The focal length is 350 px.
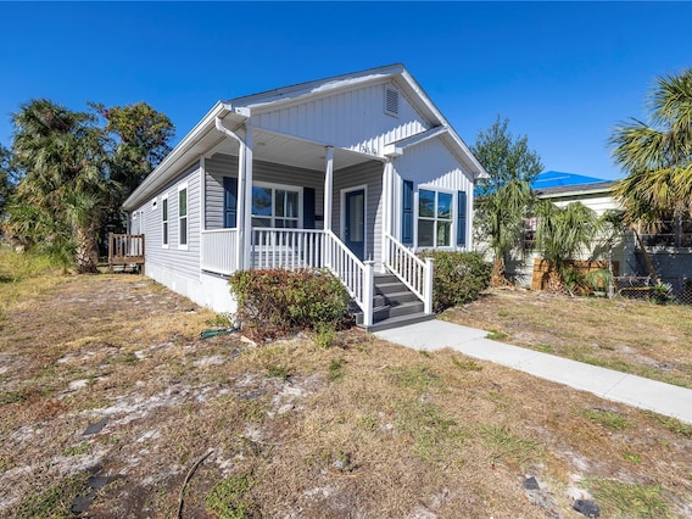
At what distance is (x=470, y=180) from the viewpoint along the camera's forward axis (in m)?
10.1

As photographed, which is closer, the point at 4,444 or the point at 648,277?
the point at 4,444

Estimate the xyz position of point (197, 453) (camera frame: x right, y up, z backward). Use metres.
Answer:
(-1.03, -1.35, -2.43)

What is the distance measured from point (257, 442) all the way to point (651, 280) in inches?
429

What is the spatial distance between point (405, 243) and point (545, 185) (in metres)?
9.20

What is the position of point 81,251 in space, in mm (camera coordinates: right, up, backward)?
(-10875, 333, -14468)

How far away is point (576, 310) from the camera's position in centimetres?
761

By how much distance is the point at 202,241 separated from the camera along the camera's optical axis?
755 cm

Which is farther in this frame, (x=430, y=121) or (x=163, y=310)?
(x=430, y=121)

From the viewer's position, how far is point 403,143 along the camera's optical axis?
805 centimetres

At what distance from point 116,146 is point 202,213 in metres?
19.5

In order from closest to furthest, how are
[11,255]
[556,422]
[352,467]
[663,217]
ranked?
[352,467], [556,422], [663,217], [11,255]

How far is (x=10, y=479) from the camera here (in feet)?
7.16

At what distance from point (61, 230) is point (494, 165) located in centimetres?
1990

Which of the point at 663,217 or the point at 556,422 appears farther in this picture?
the point at 663,217

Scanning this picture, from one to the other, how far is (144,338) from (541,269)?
10.9m

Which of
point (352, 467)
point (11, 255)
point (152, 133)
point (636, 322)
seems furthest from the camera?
point (152, 133)

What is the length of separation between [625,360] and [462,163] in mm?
6756

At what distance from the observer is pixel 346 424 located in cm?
280

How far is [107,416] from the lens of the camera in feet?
9.75

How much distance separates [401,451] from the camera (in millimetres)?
2441

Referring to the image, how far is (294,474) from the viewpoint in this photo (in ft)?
7.25

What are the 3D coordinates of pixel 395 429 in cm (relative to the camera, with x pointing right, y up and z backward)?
(39, -134, -272)
